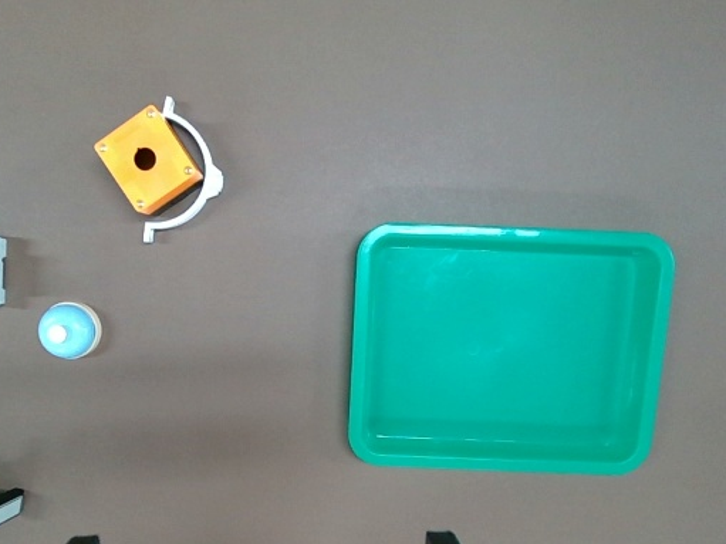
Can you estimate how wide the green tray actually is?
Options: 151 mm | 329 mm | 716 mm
329 mm

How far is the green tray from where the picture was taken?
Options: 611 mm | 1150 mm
611 mm

